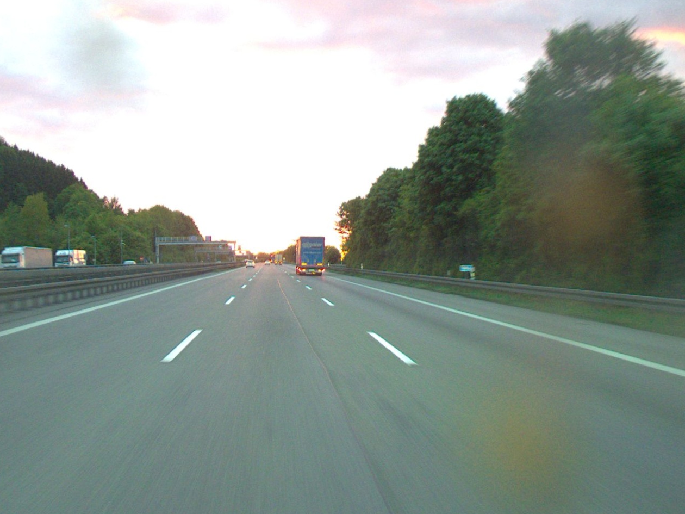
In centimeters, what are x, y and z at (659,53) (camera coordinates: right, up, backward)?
(1459, 894, -4138)

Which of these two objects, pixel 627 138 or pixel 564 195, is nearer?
pixel 627 138

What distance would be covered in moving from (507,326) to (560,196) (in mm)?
20669

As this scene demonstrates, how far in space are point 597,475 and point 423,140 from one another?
62.7 meters

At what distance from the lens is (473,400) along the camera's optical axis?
1013 cm

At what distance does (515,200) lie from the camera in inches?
2051

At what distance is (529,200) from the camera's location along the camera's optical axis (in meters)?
49.0

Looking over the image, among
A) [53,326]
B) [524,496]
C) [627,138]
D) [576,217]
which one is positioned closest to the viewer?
[524,496]

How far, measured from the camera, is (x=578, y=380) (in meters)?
12.2

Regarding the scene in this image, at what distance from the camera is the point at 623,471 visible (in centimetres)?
681

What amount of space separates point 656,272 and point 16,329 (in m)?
21.9

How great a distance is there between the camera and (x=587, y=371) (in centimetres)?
1308

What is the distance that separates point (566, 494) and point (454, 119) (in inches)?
2320

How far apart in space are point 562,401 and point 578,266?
2980 centimetres

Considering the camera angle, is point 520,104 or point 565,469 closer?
point 565,469

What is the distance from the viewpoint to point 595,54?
40.9 meters

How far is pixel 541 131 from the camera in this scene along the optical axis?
139 ft

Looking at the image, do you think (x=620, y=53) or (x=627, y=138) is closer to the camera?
(x=627, y=138)

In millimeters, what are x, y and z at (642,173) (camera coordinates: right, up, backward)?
(10971, 2923, -32829)

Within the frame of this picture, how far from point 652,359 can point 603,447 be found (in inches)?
299

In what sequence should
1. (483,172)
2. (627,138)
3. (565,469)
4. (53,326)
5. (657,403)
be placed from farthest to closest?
(483,172) > (627,138) > (53,326) > (657,403) > (565,469)

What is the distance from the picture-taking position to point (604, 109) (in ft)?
124

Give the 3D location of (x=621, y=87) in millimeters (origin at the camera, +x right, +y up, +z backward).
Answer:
(11722, 6780, -37636)
